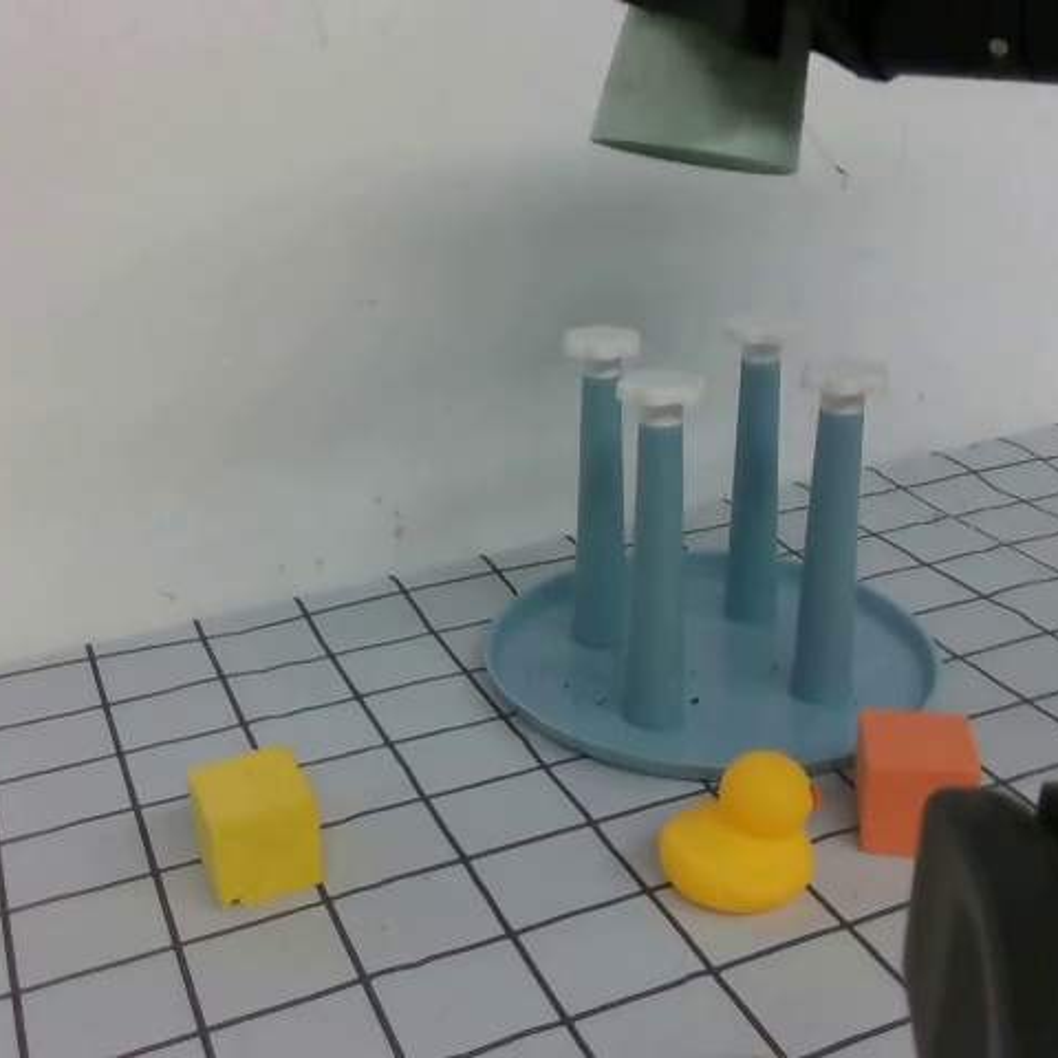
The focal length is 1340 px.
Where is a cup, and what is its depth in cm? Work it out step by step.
Location: (702, 100)
Edges: (608, 79), (803, 98)
Span in the image = sqrt((803 - 608)^2 + (98 - 79)^2) = 196 px
Actual span ≈ 5.8 cm
Depth = focal length * actual span / span in the image = 1340 * 5.8 / 196 = 39.7 cm
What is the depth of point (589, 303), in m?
0.652
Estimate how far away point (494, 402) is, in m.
0.650
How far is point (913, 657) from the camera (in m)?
0.570
